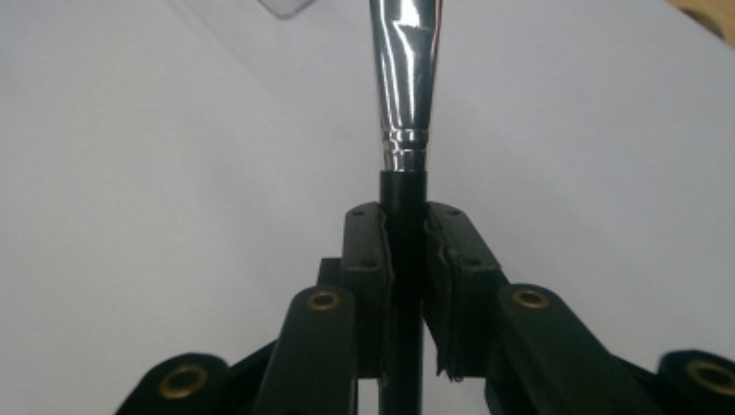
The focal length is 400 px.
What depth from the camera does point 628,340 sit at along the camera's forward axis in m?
0.197

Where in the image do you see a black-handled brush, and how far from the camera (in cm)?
[405, 128], 8.3 cm

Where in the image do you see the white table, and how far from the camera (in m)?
(143, 174), 0.228 m

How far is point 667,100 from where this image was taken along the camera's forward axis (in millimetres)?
243

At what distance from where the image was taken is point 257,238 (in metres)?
0.215

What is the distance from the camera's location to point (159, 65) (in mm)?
253

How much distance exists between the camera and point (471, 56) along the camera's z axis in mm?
255

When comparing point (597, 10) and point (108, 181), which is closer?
point (108, 181)

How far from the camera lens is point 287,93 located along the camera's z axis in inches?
9.69

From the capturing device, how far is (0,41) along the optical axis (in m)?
0.259

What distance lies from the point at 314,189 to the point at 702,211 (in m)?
0.214

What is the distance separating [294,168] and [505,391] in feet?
0.603

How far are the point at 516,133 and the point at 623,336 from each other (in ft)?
0.396

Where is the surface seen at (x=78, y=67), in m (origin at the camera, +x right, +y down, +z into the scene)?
(-0.183, -0.089, 0.253)

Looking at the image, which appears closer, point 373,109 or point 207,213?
point 207,213

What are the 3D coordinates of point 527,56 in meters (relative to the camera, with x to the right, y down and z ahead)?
(0.101, -0.096, 0.255)

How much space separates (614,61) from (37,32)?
1.224 feet

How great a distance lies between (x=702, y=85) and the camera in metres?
0.246
